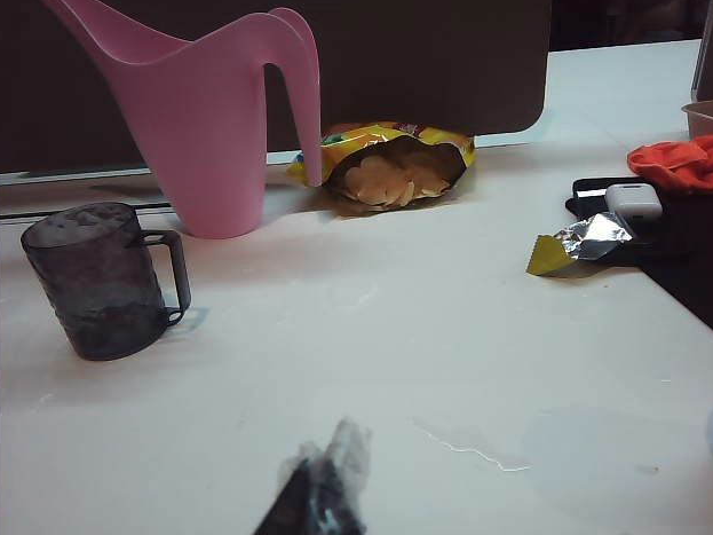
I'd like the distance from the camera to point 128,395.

36.2 centimetres

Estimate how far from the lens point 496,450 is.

28.7 centimetres

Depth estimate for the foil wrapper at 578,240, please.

43.3 centimetres

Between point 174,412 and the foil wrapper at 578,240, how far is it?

33.8 centimetres

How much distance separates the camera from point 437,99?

69.1 centimetres

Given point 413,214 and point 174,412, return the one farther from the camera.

point 413,214

